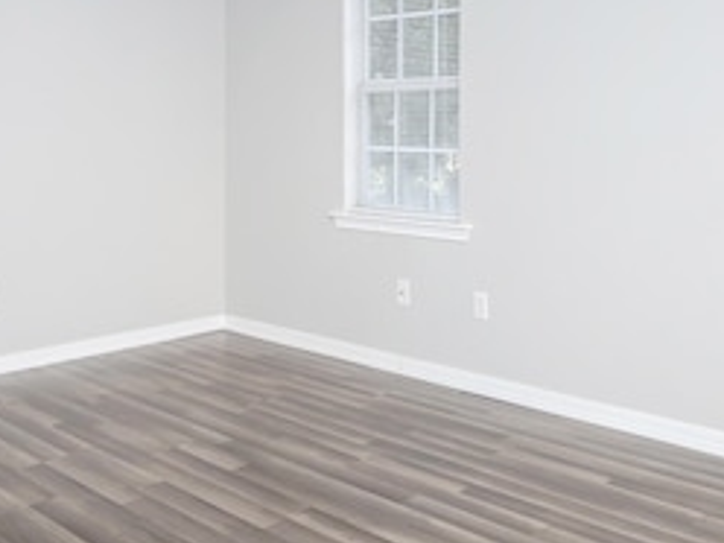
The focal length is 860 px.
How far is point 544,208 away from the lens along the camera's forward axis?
3.92 meters

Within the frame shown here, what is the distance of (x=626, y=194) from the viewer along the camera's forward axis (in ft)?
11.8

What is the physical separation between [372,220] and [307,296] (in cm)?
71

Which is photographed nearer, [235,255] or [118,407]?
[118,407]

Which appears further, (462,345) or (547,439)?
(462,345)

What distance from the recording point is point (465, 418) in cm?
394

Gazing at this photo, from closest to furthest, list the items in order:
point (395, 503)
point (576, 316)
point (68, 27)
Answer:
point (395, 503), point (576, 316), point (68, 27)

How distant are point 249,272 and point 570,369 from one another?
238 centimetres

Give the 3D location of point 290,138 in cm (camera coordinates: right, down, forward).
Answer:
(-41, -81, 518)

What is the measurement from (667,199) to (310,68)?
2.36 metres

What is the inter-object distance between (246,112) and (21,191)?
1.38m

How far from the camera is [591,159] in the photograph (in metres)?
3.69

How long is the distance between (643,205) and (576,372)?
828mm

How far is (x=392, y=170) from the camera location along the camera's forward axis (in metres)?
4.75

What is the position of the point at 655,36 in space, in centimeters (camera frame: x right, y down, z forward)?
(122, -98, 339)

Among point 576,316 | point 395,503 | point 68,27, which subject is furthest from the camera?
point 68,27

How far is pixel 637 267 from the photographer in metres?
3.58

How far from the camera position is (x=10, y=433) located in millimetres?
3937

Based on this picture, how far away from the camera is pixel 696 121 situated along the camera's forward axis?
330 cm

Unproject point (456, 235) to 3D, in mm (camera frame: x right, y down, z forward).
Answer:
(487, -195, 4309)

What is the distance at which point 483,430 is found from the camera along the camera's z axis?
3.79m

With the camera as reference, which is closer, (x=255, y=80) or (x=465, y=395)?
(x=465, y=395)

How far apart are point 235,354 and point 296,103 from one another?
4.88 ft
